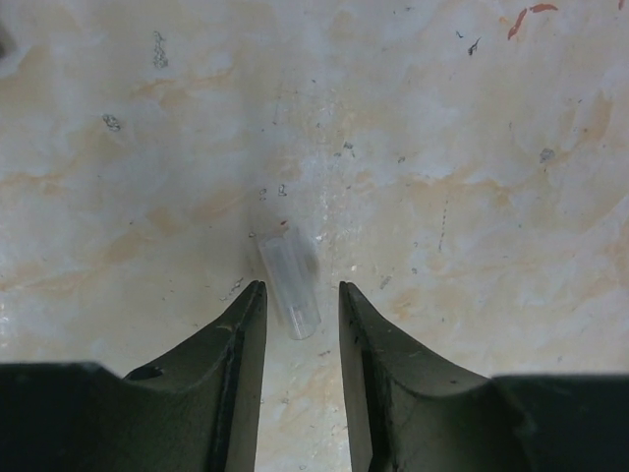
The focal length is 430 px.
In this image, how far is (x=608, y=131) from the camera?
18.5 cm

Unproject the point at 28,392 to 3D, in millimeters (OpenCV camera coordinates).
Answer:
(-23, 13, 33)

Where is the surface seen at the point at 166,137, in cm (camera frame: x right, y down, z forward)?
(-4.7, -3.1, 13.3)

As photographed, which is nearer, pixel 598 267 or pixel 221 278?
pixel 221 278

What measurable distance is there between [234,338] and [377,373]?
0.108 feet

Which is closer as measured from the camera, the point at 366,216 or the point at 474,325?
the point at 366,216

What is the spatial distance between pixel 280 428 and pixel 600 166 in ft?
0.595

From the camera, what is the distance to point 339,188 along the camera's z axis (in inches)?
6.12

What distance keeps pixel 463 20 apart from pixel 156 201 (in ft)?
0.403

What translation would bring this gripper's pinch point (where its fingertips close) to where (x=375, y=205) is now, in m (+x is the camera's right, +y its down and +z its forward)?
(0.028, -0.031, 0.013)

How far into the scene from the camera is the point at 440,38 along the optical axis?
14.9cm

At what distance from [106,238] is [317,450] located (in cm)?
13.2

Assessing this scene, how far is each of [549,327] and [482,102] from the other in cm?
12.1

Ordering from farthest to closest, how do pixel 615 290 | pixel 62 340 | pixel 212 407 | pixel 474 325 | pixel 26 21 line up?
pixel 615 290
pixel 474 325
pixel 62 340
pixel 26 21
pixel 212 407

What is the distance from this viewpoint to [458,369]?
77mm

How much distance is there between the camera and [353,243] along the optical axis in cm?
16.4

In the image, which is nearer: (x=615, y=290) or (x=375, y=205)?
(x=375, y=205)

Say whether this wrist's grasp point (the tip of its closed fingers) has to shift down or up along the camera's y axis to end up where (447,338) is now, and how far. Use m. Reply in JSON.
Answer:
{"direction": "down", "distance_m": 0.027}

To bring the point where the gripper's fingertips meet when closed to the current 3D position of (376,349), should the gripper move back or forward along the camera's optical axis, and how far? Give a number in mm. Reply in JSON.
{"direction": "back", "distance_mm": 63}

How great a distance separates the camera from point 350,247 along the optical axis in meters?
0.165

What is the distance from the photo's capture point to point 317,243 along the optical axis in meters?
0.160

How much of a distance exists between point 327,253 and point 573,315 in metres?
0.139

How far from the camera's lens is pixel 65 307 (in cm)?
13.9

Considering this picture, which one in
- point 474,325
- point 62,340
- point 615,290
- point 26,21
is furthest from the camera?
point 615,290

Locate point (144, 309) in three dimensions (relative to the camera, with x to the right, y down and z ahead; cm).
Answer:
(-6.0, 2.6, 14.8)

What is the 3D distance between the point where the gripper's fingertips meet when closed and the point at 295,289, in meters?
0.014

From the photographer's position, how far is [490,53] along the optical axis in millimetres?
157
